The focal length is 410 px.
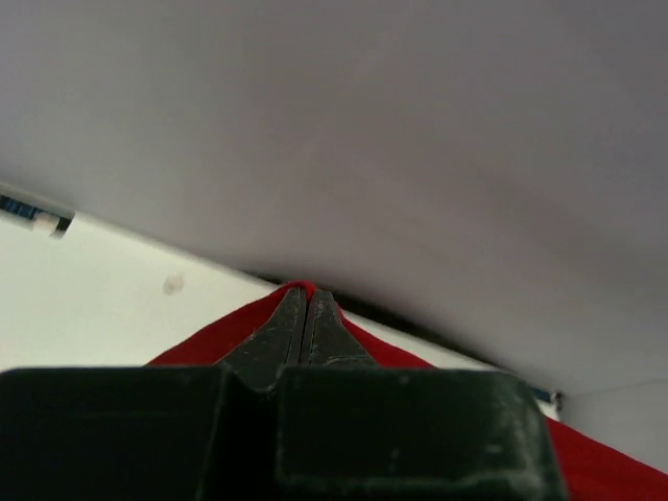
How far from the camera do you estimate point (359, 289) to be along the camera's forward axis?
70.0cm

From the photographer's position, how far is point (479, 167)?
1.485ft

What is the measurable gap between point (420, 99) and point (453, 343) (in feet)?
1.841

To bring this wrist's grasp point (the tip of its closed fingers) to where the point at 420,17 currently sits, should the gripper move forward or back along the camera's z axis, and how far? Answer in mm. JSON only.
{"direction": "forward", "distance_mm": 178}

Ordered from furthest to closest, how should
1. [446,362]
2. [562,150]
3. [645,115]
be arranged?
[446,362]
[562,150]
[645,115]

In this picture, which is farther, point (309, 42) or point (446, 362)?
point (446, 362)

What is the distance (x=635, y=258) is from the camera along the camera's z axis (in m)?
0.536

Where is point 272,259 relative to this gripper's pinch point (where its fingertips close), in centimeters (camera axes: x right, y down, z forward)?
(-7.9, -0.9, 50.0)

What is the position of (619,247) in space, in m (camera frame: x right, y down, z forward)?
(0.379, -0.008, 0.524)

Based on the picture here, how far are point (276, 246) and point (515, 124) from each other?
0.361 metres

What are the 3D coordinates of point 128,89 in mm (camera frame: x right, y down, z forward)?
(-195, -164, 402)

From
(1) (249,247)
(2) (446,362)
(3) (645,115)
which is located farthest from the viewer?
(2) (446,362)

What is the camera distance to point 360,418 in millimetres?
32

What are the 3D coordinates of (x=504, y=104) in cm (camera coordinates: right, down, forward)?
(16.9, -14.1, 38.5)

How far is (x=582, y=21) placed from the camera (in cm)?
31.5

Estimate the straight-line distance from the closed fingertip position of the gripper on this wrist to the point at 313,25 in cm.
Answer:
28.5

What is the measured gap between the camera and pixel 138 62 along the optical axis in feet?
1.240

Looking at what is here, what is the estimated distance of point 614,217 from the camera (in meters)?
0.483

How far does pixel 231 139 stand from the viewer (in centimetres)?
45.1

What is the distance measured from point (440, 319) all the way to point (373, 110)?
462 mm

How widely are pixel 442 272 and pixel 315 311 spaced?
21.32 inches

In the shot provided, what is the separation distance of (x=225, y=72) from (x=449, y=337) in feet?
2.064

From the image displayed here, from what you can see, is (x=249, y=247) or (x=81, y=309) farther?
(x=249, y=247)

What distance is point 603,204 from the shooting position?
468mm

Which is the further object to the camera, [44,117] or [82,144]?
[82,144]

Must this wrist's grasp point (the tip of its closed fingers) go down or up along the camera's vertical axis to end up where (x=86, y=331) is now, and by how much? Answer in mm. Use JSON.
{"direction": "down", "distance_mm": 78}

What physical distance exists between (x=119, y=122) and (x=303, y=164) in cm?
20.3
